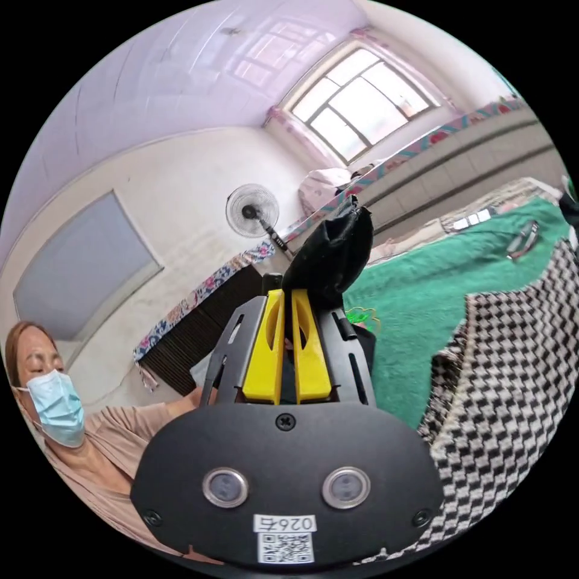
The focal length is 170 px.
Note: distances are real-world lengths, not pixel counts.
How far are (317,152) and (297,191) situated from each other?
1142 mm

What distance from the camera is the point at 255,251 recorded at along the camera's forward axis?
1.87 metres

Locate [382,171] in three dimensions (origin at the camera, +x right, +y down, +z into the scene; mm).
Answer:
(735, -977, 1050)

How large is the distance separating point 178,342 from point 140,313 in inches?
19.22

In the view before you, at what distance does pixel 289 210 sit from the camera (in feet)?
8.41

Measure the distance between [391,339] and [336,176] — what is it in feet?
9.85

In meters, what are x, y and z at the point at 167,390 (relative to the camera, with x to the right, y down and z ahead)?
(-1.129, 0.884, 1.149)

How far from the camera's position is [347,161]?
286.4cm

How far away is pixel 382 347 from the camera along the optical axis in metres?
0.38

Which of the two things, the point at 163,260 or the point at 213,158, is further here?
the point at 213,158

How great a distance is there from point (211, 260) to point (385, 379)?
1821mm

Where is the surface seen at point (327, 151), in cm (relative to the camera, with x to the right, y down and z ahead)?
(76.1, -296.1, 280.7)

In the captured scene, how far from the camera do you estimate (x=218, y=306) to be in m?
1.51

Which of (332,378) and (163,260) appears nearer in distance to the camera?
(332,378)

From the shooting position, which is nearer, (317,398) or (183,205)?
(317,398)

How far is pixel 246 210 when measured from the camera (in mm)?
1414

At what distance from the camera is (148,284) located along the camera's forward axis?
1302mm

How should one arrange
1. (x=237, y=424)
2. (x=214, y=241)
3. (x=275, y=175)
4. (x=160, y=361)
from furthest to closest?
(x=275, y=175) → (x=214, y=241) → (x=160, y=361) → (x=237, y=424)

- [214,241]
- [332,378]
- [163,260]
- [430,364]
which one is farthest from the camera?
[214,241]

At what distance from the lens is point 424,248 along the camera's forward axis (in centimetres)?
51.2

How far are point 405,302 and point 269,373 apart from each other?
0.50 metres

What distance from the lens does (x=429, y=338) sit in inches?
11.51

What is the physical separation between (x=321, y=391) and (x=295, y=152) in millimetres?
4248
